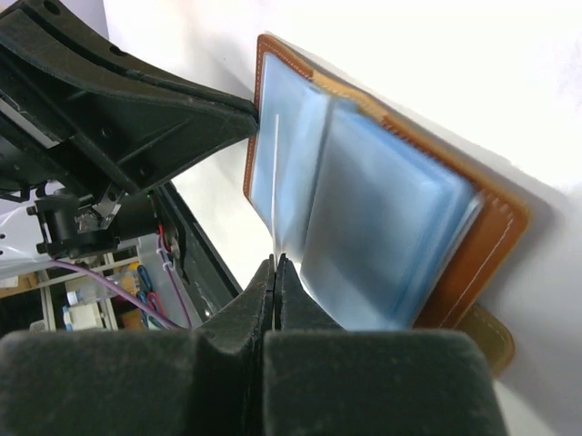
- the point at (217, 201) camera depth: 31 centimetres
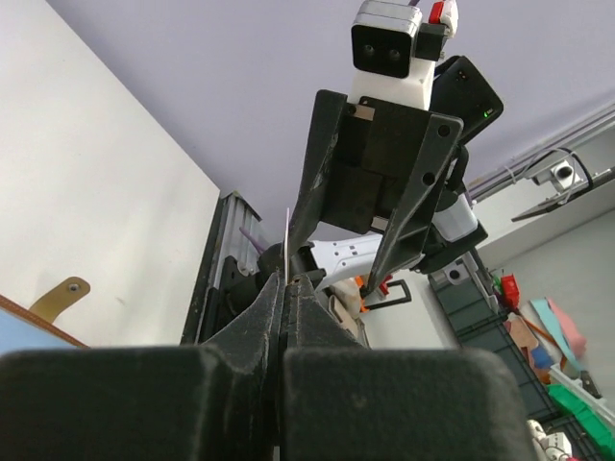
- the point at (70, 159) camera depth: 43 centimetres
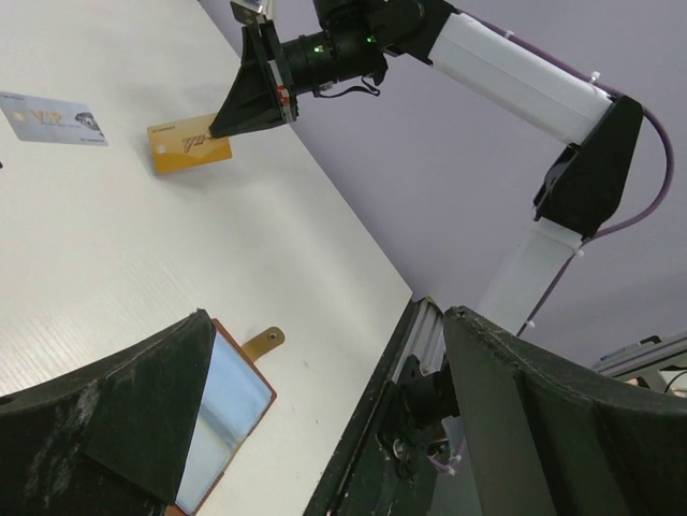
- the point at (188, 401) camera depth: 12 centimetres
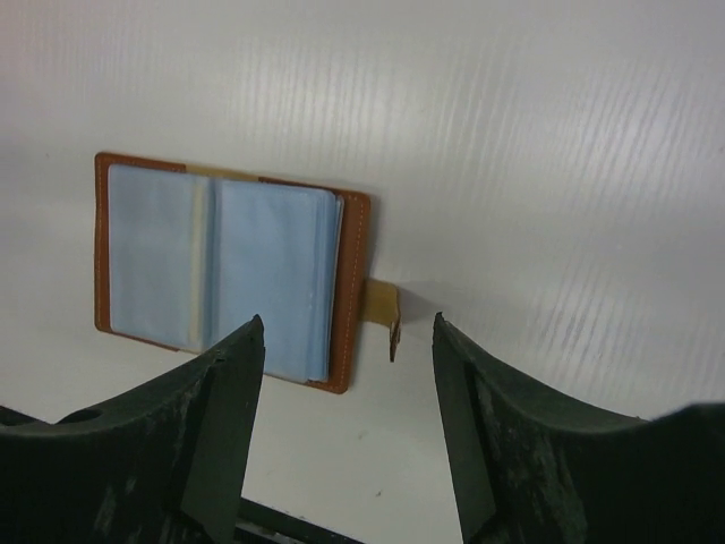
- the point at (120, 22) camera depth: 22 centimetres
